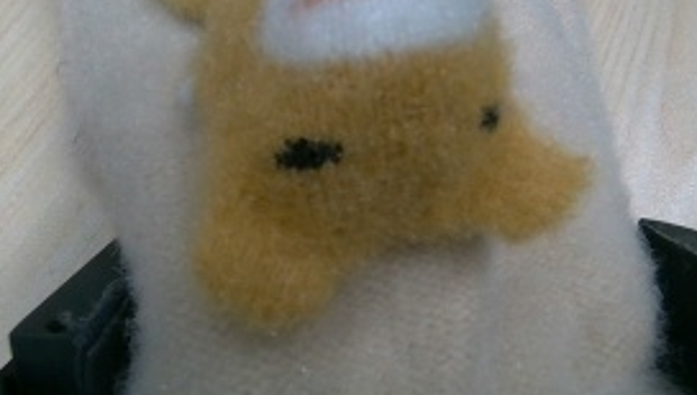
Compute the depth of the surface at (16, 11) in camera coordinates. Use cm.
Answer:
12.7 cm
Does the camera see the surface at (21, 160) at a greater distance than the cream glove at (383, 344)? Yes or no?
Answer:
Yes
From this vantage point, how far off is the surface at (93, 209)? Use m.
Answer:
0.112 m
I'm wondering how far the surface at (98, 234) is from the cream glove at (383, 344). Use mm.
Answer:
76 mm
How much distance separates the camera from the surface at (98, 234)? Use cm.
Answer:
11.0 cm
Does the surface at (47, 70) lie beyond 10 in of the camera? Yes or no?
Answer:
No
